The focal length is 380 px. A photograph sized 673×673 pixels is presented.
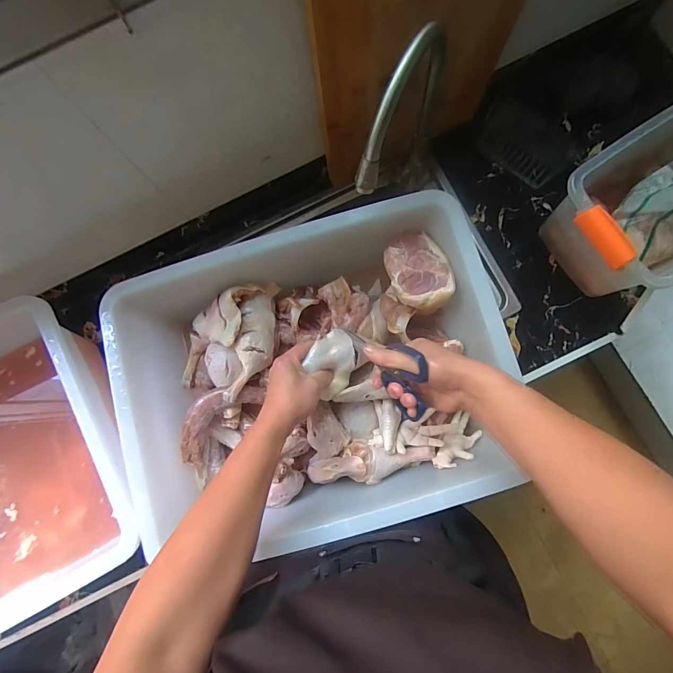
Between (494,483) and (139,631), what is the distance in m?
0.36

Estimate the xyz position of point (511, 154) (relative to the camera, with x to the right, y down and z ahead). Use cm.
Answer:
(29.9, -31.0, 64.5)

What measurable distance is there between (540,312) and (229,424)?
1.749 ft

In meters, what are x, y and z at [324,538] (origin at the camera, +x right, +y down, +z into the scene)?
(-0.014, 0.232, 0.435)

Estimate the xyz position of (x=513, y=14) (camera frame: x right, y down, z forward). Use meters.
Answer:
(0.218, -0.396, 0.466)

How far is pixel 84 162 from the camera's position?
0.46 m

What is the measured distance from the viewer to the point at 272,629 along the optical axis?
27.9 cm

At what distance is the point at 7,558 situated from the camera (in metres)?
0.55

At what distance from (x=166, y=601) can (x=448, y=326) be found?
0.47 meters

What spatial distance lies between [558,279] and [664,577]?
471mm

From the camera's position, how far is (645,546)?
264mm

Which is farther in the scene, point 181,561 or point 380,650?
point 181,561

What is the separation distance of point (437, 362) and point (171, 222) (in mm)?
460

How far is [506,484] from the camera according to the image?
41.5 centimetres

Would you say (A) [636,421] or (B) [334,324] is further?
(A) [636,421]

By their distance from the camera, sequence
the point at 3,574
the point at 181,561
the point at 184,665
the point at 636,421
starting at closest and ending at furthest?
the point at 184,665 < the point at 181,561 < the point at 3,574 < the point at 636,421

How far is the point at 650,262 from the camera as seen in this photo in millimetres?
556

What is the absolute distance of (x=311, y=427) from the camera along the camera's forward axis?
576mm

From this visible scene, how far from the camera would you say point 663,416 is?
1135 millimetres

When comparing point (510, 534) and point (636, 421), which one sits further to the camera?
point (636, 421)

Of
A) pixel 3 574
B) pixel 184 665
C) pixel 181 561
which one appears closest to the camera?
pixel 184 665

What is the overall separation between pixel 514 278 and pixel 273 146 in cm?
44.6

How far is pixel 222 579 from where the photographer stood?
0.34 meters
